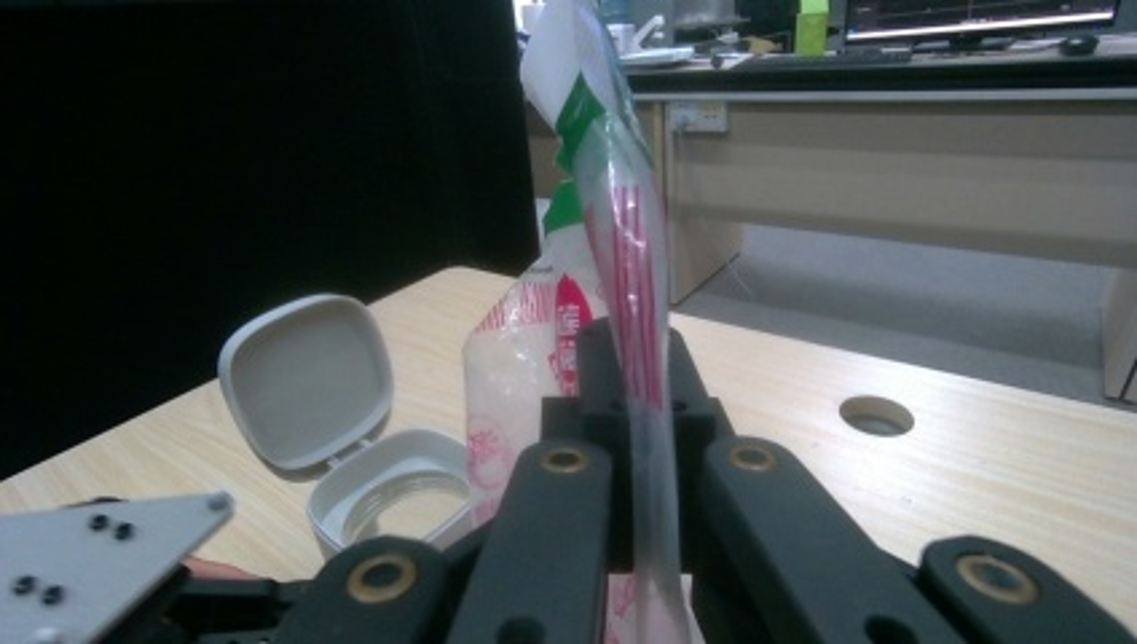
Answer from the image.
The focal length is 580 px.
In reality, the white lid located at (307, 363) is 7 cm wide.
